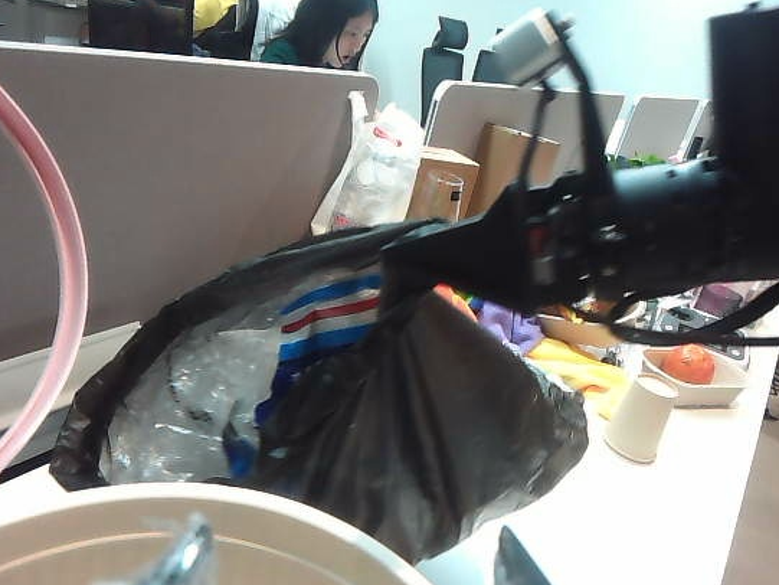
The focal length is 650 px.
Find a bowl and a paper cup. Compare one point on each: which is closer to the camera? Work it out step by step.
Bowl: at (709, 394), depth ≈ 103.0 cm
Paper cup: at (641, 420), depth ≈ 84.6 cm
Comparison: 84.6 < 103.0
Answer: paper cup
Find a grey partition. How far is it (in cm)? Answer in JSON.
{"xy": [189, 185], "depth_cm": 77.2}
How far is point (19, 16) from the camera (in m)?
3.45
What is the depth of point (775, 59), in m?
0.24
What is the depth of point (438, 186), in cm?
105.7
